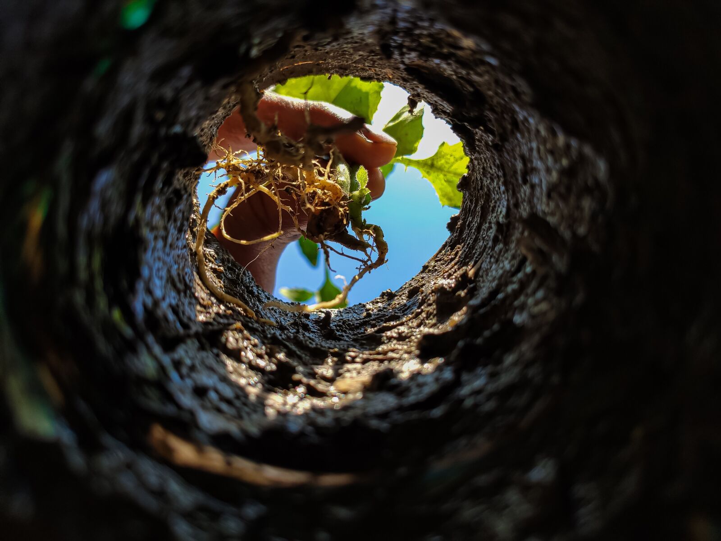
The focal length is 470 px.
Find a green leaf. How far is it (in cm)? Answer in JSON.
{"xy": [337, 92], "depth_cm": 31.7}
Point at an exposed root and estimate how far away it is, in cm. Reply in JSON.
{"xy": [306, 195], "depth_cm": 23.6}
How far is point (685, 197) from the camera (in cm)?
10.3
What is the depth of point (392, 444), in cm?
12.6
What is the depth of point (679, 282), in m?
0.10
